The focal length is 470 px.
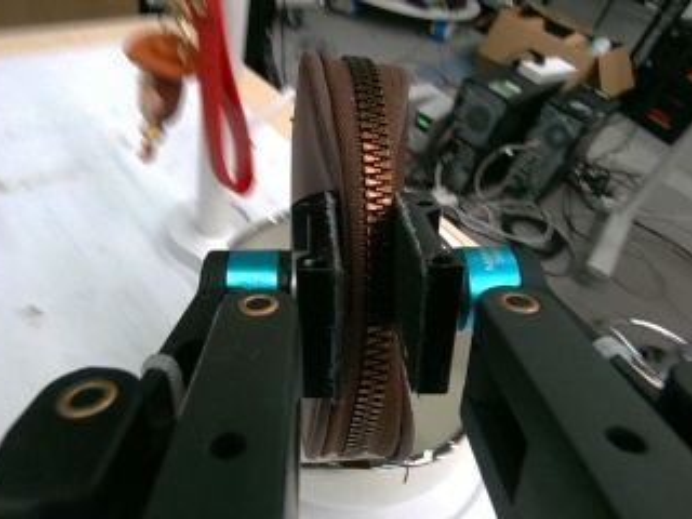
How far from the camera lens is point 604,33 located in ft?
7.706

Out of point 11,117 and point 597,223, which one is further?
point 597,223

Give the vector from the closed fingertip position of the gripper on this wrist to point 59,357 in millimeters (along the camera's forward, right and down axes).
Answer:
(131, -157, 46)

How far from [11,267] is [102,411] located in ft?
0.919

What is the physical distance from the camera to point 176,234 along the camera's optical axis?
30.5cm

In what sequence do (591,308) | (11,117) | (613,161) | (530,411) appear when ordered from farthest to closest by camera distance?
(613,161) → (591,308) → (11,117) → (530,411)

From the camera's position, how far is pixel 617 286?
1429mm

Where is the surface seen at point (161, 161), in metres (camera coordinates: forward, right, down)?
(0.372, -0.149, -0.079)

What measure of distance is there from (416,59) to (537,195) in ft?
3.327

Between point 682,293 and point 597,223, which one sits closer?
point 682,293

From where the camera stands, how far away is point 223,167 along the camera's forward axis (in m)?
0.245

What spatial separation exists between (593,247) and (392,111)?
5.062ft

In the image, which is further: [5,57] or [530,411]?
[5,57]

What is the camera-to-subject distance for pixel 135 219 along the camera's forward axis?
322mm

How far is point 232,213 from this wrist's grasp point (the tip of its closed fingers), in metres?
0.234

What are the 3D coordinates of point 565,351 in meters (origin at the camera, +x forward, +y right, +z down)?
(0.065, 0.030, 0.012)

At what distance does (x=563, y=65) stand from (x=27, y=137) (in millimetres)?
1614

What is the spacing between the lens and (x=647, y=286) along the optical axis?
1.463 m

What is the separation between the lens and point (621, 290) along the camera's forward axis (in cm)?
141.8

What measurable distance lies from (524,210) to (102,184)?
4.740 ft

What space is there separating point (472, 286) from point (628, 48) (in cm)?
265.9

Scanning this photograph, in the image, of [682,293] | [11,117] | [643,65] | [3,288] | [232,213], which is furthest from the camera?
[643,65]

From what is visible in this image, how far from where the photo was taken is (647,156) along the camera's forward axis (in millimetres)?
2070

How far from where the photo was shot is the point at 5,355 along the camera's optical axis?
0.777 feet

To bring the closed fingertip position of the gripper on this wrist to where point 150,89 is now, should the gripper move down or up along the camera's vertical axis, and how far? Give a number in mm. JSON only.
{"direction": "up", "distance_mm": 91}

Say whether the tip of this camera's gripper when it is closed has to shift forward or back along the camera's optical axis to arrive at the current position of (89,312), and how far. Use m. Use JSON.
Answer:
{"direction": "forward", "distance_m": 0.153}

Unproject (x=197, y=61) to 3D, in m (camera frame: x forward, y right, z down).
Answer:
(0.215, -0.069, -0.092)
